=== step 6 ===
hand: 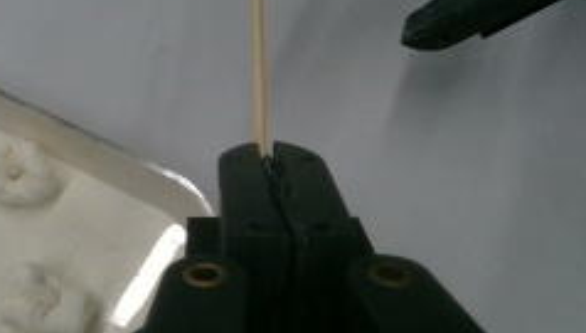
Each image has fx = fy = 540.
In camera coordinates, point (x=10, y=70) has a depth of 7 inches.
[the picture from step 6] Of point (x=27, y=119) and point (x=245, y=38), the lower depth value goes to point (x=27, y=119).
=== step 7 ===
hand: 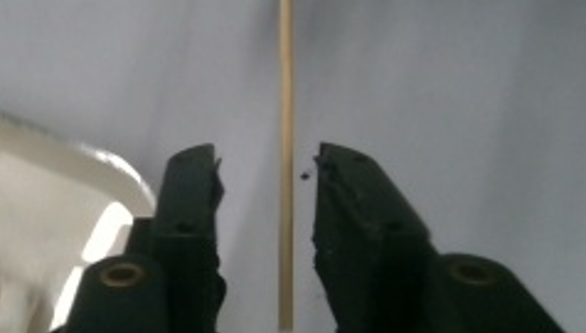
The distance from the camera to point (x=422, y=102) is 7 inches.
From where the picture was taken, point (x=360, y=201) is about 3 inches away.
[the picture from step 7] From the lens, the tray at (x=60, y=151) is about 6 inches away.
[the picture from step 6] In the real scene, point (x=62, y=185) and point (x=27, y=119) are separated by 1 inch, point to point.
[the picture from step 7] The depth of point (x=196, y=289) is 3 inches.
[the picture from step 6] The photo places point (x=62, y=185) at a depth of 7 inches.
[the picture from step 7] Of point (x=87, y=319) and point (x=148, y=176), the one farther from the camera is point (x=148, y=176).
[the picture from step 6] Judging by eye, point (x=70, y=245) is 6 inches from the camera.
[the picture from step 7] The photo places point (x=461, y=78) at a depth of 7 inches.
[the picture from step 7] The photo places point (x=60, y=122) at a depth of 6 inches.
